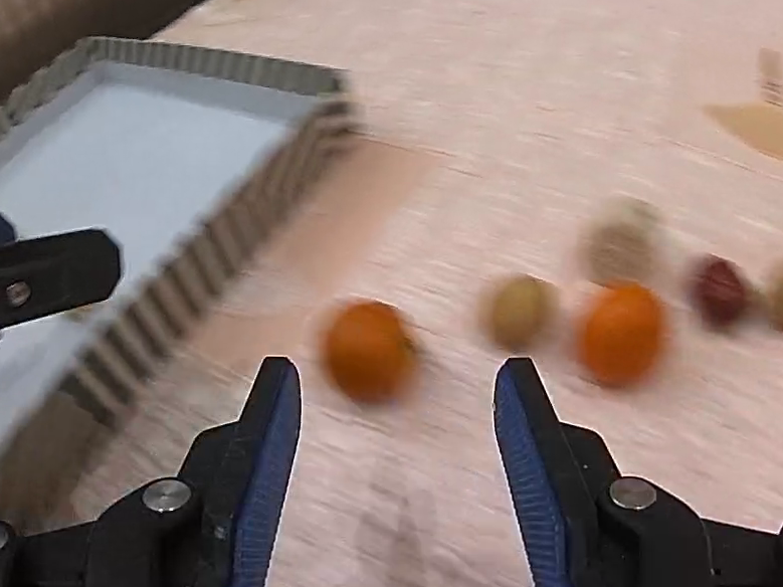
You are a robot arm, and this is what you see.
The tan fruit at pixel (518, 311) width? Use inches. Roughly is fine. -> The true width of the tan fruit at pixel (518, 311) is 1 in.
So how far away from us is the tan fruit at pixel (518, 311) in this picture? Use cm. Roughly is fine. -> The estimated depth of the tan fruit at pixel (518, 311) from the camera is 19 cm.
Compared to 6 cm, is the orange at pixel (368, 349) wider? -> Nope.
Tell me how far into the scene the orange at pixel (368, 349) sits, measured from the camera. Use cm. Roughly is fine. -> The orange at pixel (368, 349) is at a depth of 18 cm.
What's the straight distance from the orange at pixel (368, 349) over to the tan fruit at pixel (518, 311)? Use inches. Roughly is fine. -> Going straight from the orange at pixel (368, 349) to the tan fruit at pixel (518, 311) covers 2 in.
